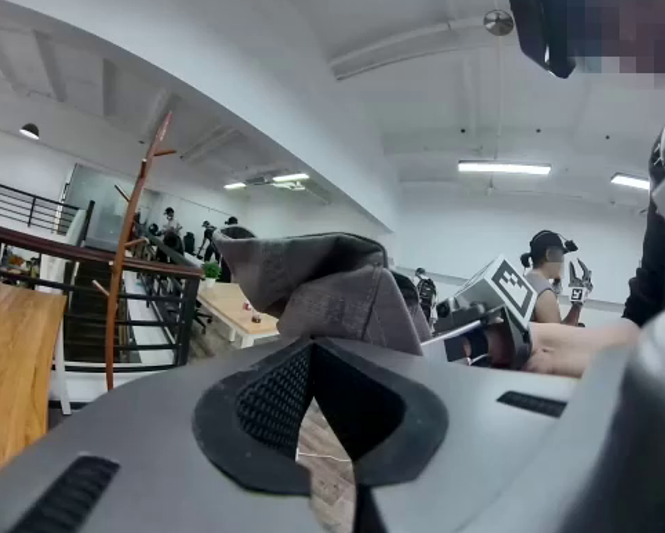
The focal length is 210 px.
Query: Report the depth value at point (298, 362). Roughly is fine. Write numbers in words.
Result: Ninety millimetres.
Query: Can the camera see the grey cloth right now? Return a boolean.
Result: True
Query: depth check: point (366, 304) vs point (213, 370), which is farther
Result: Point (366, 304).
